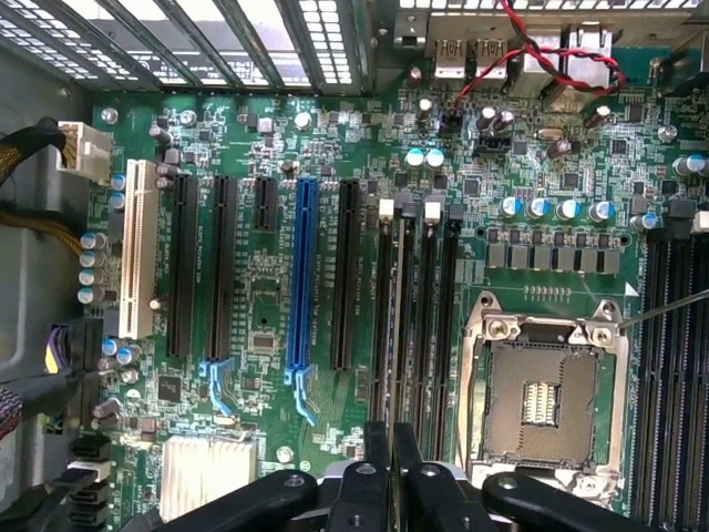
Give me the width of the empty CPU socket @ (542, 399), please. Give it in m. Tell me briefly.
0.047 metres, roughly.
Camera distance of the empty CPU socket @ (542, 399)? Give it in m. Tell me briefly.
Looks like 0.206 metres.
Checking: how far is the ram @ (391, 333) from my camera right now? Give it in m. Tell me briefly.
Around 0.209 metres.
